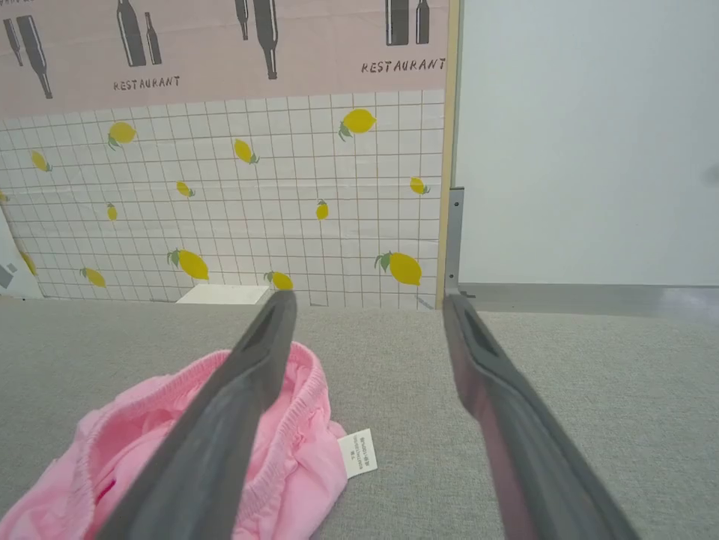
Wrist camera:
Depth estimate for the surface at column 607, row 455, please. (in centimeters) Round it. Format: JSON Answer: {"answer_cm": 24}
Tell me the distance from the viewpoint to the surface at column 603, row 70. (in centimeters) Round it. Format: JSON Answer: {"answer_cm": 84}
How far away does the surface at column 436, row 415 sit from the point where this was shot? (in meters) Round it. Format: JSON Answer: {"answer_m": 0.28}
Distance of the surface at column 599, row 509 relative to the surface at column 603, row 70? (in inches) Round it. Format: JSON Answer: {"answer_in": 42}
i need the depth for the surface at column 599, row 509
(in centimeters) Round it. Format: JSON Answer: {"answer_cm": 5}
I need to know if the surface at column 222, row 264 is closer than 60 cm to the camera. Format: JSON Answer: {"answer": false}
